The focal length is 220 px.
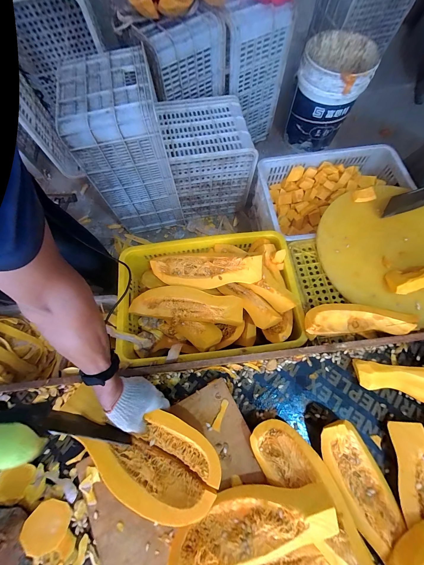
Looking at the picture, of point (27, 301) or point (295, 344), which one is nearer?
point (27, 301)

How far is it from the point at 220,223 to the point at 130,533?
3.340ft

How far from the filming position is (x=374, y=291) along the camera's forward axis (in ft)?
2.040

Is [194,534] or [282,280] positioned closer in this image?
[194,534]

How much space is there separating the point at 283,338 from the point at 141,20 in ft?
3.647

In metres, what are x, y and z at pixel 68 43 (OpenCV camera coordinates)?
(-0.614, -1.025, 0.932)

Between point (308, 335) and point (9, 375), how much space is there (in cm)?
80.6

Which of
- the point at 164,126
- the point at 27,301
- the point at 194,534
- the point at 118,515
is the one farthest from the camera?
the point at 164,126

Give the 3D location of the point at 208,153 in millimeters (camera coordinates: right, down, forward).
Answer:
(-13, -441, 742)

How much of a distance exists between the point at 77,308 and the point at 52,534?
0.503 metres

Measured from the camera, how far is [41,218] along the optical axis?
0.790 ft

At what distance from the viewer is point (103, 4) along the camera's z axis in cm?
87.2

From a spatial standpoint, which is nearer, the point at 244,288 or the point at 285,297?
the point at 285,297

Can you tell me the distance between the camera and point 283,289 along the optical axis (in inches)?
24.32

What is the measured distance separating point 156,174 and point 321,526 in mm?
964

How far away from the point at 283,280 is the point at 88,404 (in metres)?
0.592

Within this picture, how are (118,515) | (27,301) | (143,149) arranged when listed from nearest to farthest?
(27,301) → (118,515) → (143,149)

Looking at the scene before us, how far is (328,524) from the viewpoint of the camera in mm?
387

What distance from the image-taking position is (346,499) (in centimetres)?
43.3

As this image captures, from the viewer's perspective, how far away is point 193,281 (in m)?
0.675

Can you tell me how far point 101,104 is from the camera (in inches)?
24.48

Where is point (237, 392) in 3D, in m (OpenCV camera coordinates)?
(0.061, 0.270, 0.534)

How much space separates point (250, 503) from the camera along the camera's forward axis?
421mm
